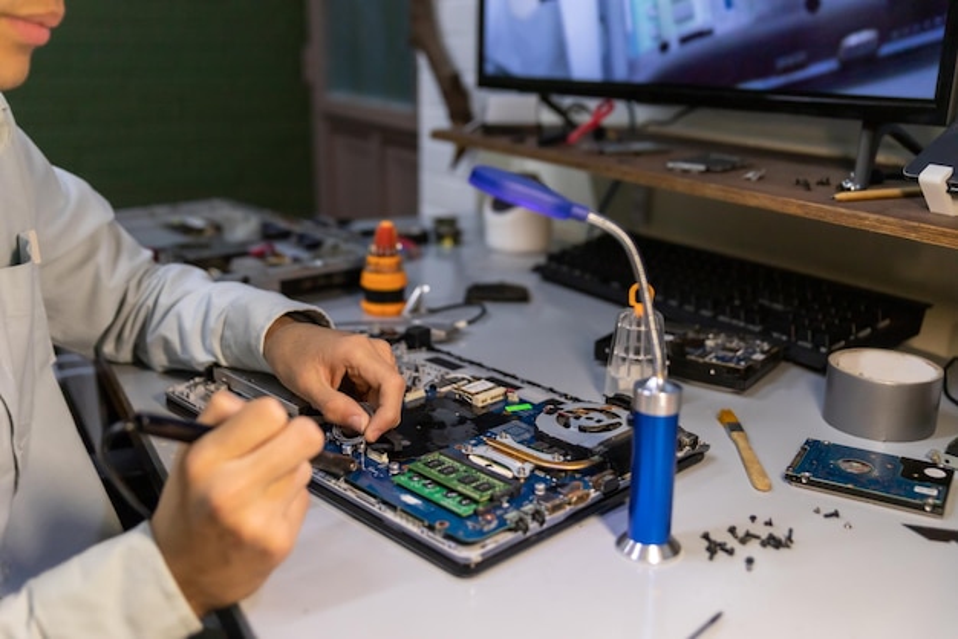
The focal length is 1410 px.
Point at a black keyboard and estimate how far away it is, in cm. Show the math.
Pixel: (741, 295)
Edge pixels: (548, 256), (915, 332)
Apparent span = √((915 - 548)² + (332 - 256)²) = 375 px
True span ≈ 31.2 cm
Distance from the camera = focal length · true span / apparent span = 1410 · 31.2 / 375 = 117.3 cm
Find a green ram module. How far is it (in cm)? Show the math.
Pixel: (459, 477)
Edge pixels: (415, 460), (507, 493)
Apparent span = √((507 - 415)² + (493 - 460)²) = 98 px
True span ≈ 6.0 cm
Distance from the camera = focal length · true span / apparent span = 1410 · 6.0 / 98 = 86.3 cm
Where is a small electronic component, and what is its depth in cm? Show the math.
Pixel: (871, 476)
Edge pixels: (791, 460), (948, 491)
Apparent span = √((948 - 791)² + (491 - 460)²) = 160 px
True span ≈ 10.3 cm
Distance from the camera = focal length · true span / apparent span = 1410 · 10.3 / 160 = 90.8 cm
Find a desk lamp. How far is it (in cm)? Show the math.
Pixel: (645, 392)
Edge pixels: (534, 181), (678, 551)
Apparent span = √((678 - 534)² + (551 - 181)²) = 397 px
True span ≈ 23.2 cm
Distance from the camera = focal length · true span / apparent span = 1410 · 23.2 / 397 = 82.4 cm
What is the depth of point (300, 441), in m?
0.775
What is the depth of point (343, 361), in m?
0.980
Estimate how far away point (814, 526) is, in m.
0.870
